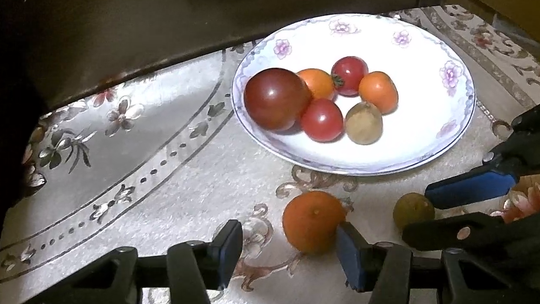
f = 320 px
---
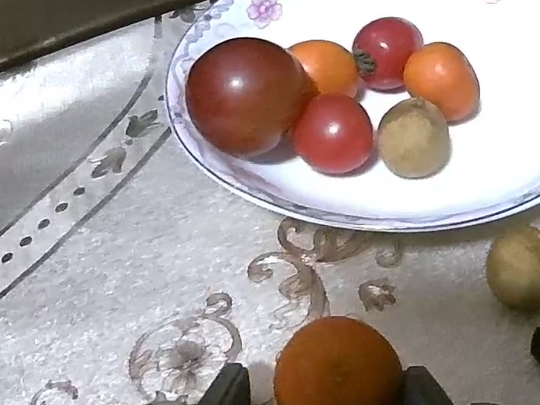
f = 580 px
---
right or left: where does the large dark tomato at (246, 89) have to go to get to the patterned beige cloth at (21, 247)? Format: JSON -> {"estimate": "left"}
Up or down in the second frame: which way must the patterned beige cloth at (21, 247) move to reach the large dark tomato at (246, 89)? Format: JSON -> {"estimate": "up"}
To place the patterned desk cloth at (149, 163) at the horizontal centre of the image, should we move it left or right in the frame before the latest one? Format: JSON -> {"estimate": "right"}
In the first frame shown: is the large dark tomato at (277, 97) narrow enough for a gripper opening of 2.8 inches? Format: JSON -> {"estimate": true}
